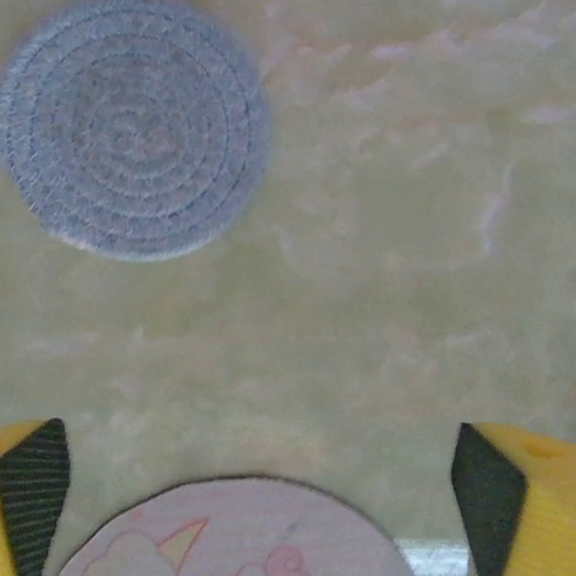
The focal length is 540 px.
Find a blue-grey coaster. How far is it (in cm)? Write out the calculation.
Pixel: (131, 121)
Endpoints: (66, 11), (206, 242)
Apparent size = √((206 - 66)² + (242 - 11)²) = 270 px
Actual size ≈ 10.7 cm
Depth = focal length × actual size / apparent size = 540 × 10.7 / 270 = 21.4 cm
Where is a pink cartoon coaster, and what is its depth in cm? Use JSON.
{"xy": [254, 527], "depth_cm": 22.9}
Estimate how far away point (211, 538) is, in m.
0.228
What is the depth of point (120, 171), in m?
0.217
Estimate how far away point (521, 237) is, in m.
0.226
